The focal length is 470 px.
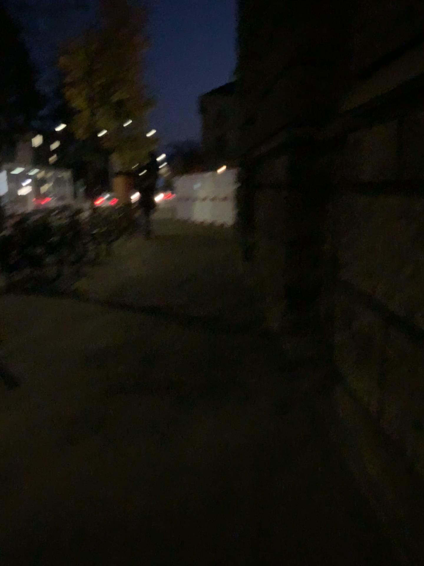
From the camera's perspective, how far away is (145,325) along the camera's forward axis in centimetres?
469

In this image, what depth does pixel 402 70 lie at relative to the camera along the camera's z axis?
6.07 feet

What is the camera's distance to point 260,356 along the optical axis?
12.3ft

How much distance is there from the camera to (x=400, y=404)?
1885 mm

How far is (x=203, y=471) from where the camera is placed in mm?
2271

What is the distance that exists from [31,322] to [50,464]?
279cm

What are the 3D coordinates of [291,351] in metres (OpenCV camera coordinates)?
(0.64, 0.59, 3.77)

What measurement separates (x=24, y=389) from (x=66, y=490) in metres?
1.29

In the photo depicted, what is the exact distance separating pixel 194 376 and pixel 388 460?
5.48ft

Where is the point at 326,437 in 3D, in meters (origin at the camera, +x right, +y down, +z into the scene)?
(0.62, 0.86, 2.52)

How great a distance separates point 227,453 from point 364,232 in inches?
51.0

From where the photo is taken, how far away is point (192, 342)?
4.14 m

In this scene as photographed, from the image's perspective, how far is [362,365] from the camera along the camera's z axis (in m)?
2.28

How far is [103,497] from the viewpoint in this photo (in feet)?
6.86

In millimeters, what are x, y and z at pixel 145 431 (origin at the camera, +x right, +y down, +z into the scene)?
(-366, 863, 2652)

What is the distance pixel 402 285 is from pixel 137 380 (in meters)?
2.09

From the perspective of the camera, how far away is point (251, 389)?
3172 millimetres
